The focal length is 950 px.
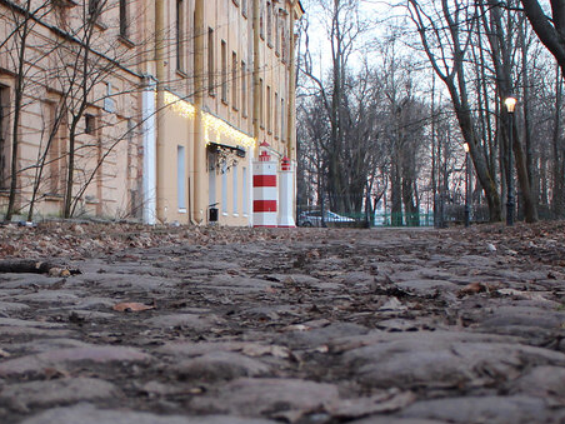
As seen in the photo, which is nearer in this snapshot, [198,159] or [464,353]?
[464,353]

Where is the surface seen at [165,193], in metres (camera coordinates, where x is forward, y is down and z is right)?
(21.51, -0.43, -2.67)

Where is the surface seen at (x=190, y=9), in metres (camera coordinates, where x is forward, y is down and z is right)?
(24.28, -5.09, -2.36)

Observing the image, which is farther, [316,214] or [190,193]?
[316,214]

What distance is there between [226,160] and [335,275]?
21.9 metres

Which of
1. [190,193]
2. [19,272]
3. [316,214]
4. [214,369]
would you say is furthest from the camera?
[316,214]

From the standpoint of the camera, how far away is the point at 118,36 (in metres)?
18.4

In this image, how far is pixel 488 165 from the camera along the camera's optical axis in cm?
3374

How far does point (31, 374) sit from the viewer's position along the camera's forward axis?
7.96 feet

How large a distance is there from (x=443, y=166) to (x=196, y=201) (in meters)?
40.7

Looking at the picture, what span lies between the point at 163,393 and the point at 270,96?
36755mm

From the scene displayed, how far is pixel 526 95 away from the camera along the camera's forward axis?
109 ft

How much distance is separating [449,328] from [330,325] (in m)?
0.42

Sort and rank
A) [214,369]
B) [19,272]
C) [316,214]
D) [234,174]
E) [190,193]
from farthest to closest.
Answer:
[316,214]
[234,174]
[190,193]
[19,272]
[214,369]

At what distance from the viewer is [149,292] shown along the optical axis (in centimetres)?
483

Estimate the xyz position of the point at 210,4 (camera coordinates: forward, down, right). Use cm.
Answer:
(2599, -556, -199)

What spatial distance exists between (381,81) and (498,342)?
55532 mm

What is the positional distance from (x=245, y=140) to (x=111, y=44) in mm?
13819

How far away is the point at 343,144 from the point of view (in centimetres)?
5488

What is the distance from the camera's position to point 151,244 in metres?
10.9

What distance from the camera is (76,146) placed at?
16.7 metres

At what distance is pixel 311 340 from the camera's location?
3.13 meters

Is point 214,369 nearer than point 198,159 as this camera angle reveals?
Yes
